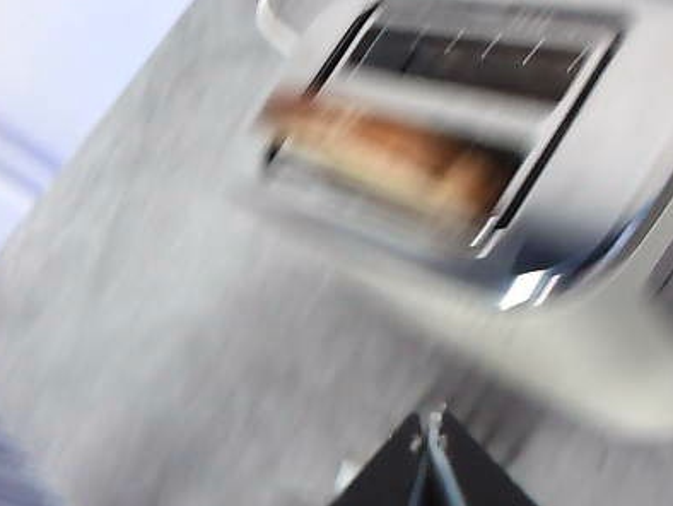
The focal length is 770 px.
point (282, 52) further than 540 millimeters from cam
yes
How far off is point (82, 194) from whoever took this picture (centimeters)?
88.9 centimeters or so.
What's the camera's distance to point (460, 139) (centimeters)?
Approximately 32.1 centimeters.
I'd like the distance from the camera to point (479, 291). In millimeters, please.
Approximately 284 millimeters.
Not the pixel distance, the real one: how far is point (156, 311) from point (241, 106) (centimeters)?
Straight line: 22.4 centimeters.
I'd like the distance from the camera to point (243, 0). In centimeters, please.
About 89.3 centimeters from the camera.
